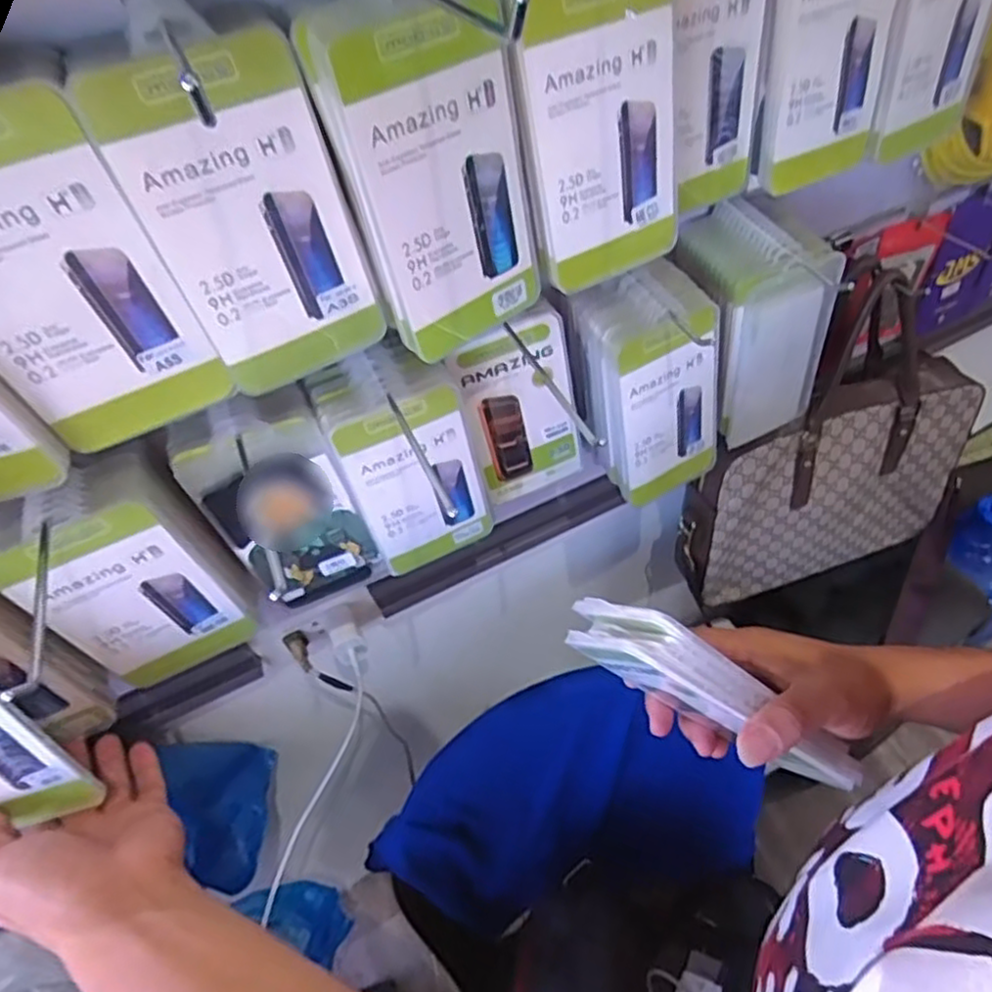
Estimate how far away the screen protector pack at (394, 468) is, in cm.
48.8
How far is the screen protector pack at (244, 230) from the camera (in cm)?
33.4
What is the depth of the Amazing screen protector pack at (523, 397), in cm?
53.4
